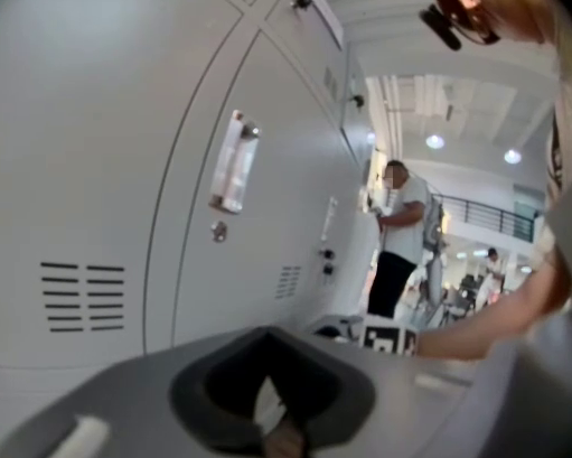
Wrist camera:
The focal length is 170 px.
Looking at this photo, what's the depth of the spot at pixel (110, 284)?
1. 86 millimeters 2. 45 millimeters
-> 1. 86 millimeters
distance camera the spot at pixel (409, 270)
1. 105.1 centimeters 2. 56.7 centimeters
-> 1. 105.1 centimeters
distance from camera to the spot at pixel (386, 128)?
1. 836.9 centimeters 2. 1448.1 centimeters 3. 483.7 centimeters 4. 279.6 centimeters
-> 3. 483.7 centimeters
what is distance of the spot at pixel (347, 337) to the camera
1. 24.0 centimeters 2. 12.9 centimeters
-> 1. 24.0 centimeters
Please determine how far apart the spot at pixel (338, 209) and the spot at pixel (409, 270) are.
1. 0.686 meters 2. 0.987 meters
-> 2. 0.987 meters
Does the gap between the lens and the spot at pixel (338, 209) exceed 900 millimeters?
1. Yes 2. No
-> 2. No
